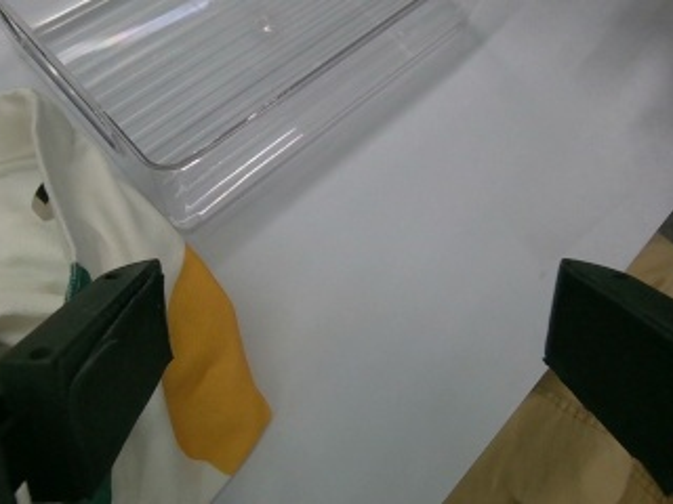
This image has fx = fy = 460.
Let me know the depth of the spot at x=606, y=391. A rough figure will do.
Close to 3in.
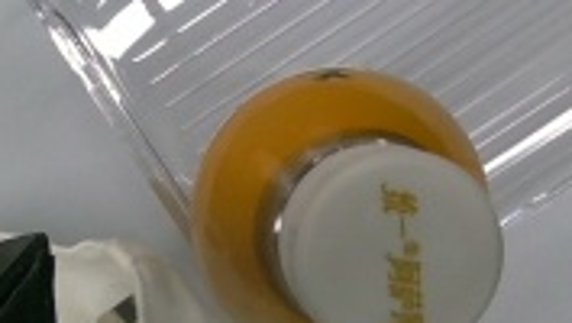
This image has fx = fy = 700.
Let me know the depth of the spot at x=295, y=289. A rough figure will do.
Close to 4in.
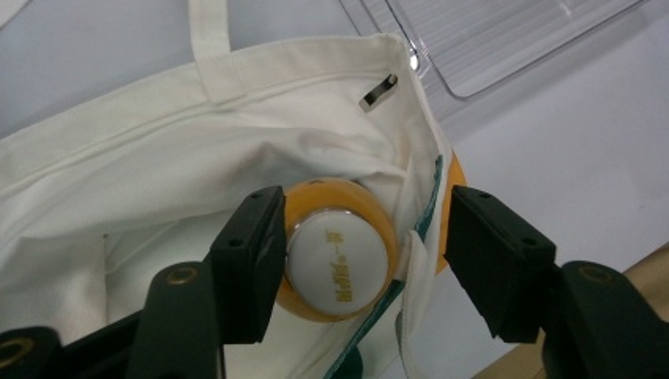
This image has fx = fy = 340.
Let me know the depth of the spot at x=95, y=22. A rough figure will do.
Close to 10in.
